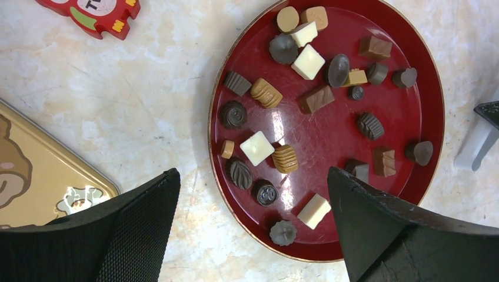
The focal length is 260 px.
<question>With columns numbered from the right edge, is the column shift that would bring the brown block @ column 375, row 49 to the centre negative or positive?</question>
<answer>Positive</answer>
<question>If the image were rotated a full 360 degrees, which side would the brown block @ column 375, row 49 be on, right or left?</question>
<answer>Right</answer>
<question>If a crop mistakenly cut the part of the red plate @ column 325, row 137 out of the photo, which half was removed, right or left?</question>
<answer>Right</answer>
